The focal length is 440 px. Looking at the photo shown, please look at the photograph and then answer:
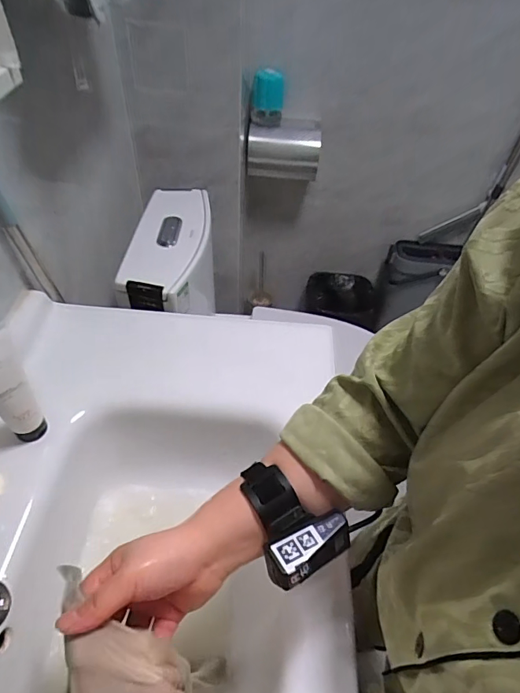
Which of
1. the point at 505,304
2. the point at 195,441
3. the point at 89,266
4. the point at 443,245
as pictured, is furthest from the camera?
the point at 443,245

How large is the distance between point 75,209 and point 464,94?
110.8cm

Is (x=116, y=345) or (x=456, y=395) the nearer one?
(x=456, y=395)

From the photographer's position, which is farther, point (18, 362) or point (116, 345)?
point (116, 345)

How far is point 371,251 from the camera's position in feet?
5.45

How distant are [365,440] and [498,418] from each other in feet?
0.42

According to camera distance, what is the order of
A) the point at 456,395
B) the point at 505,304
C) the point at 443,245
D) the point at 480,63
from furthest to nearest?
the point at 443,245 → the point at 480,63 → the point at 456,395 → the point at 505,304

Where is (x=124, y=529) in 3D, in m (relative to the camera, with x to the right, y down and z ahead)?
(-0.192, 0.260, 0.602)

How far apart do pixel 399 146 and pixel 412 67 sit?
19.8 centimetres

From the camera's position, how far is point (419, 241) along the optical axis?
63.37 inches

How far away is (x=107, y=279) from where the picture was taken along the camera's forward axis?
1089 mm

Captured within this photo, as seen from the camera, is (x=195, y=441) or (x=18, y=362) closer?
(x=18, y=362)

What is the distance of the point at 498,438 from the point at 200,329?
50.9cm

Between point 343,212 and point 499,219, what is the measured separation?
1.31 m

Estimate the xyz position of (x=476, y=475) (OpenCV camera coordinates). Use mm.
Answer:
(124, 74, 245)

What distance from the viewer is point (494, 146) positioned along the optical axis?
56.53 inches

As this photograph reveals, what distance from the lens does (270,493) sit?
1.124ft

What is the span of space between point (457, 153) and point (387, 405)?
4.449ft

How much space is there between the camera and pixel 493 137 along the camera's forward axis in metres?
1.42

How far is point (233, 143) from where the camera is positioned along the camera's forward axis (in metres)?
1.30

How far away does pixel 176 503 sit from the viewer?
2.052 feet

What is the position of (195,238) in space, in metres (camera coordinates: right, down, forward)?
(-0.136, -0.225, 0.944)

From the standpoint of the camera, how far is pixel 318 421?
37.0 cm
